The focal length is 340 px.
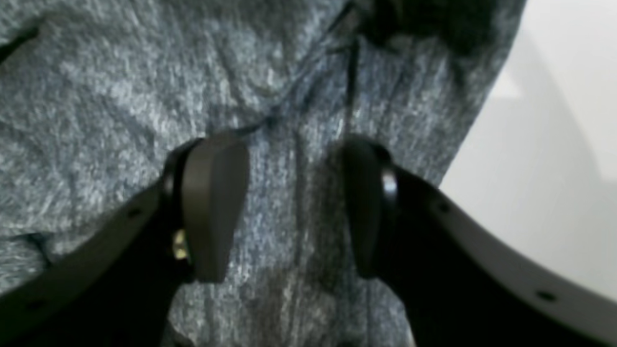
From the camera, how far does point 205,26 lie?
0.379 feet

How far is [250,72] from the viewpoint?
0.376 feet

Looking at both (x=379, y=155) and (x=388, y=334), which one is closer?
(x=379, y=155)

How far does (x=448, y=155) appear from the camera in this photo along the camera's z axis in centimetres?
11.1

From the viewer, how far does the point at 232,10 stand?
0.115 metres

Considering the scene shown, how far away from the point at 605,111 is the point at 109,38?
17.7cm

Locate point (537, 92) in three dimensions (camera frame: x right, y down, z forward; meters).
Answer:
(0.082, -0.029, 0.128)

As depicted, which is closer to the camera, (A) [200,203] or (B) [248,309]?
(A) [200,203]

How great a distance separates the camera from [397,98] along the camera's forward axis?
109 mm

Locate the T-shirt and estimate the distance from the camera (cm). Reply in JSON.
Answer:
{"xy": [135, 75], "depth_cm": 11.4}

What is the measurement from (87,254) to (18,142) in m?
0.097

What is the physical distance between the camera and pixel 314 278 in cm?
12.6

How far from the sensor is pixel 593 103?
128 millimetres

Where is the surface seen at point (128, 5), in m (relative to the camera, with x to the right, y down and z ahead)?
(-0.058, -0.054, 0.106)

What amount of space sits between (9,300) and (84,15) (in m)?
0.096

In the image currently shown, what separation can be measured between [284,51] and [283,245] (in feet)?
0.223

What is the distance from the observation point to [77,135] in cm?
12.3
